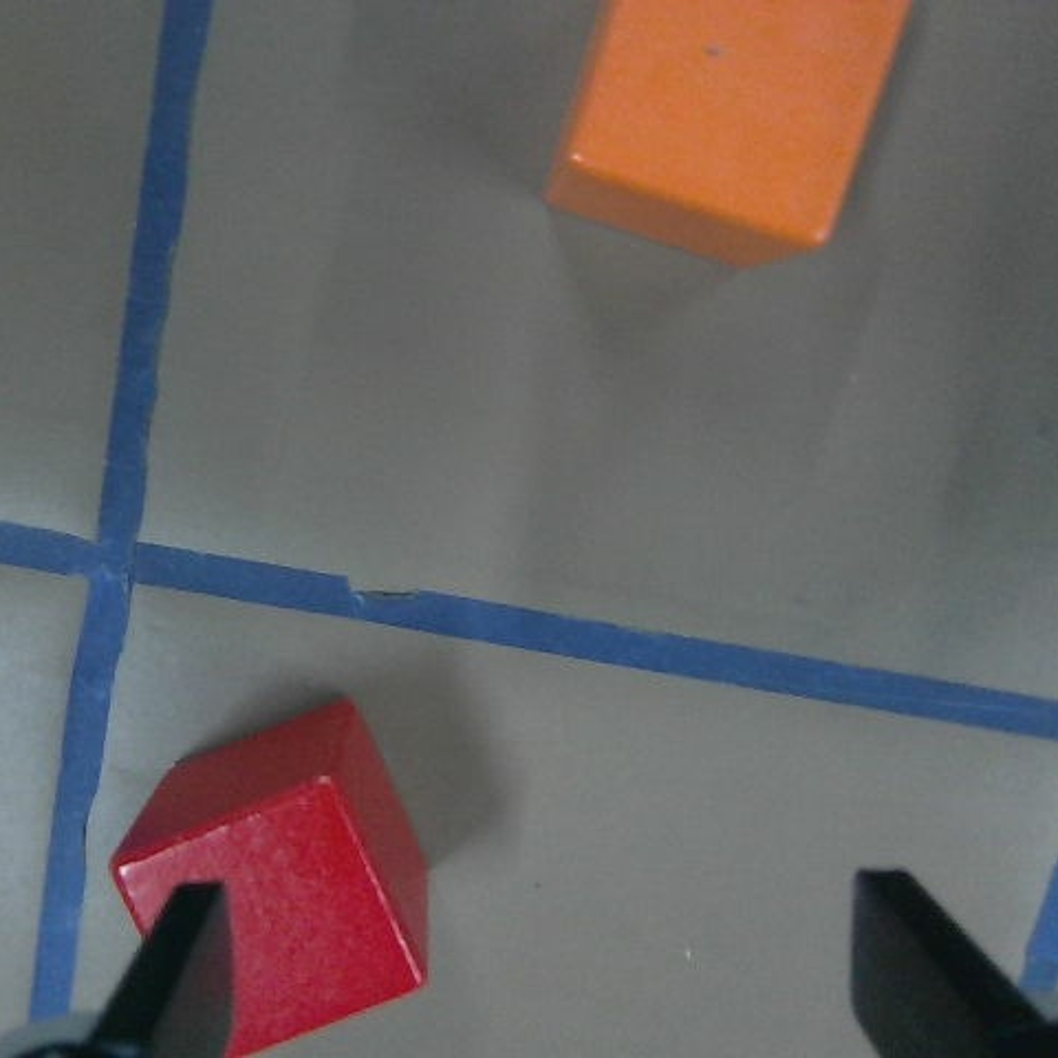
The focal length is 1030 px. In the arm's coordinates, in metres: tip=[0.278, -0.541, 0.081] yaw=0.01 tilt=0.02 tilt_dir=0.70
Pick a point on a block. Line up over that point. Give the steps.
Block: pixel (721, 111)
Spot straight below the gripper: (502, 733)
Offset right in the picture ≈ 0.038 m
Offset up in the picture ≈ 0.128 m
Picture right, in the arm's axes = (cos(yaw), sin(yaw)) = (cos(0.01), sin(0.01)) = (1.000, 0.010)
Picture up, in the arm's axes = (-sin(yaw), cos(yaw)) = (-0.010, 1.000)
Move = offset right × picture right + offset up × picture up = 0.038 × (1.000, 0.010) + 0.128 × (-0.010, 1.000) = (0.037, 0.128) m
New position = tip + move = (0.278, -0.541) + (0.037, 0.128) = (0.315, -0.413) m
Length of the move = √(0.037² + 0.128²) = 0.133 m
Lined up before moving (within 0.02 m)? 0.133 ≥ 0.02, so no
